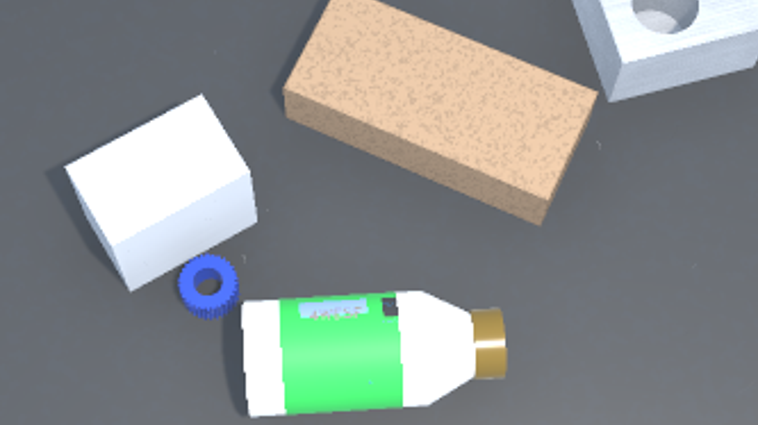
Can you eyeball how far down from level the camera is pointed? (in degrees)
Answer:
68 degrees.
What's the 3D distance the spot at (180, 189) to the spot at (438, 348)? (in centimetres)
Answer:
12.5 cm.
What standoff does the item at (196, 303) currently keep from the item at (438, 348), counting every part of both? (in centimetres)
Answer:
1.0 cm.
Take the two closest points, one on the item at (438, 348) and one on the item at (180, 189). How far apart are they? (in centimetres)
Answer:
3.9 cm.
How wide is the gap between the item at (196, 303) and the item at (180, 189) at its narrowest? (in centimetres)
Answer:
0.5 cm.
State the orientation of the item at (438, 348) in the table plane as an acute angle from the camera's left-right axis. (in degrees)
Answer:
4 degrees.
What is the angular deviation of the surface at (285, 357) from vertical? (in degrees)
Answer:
72 degrees.
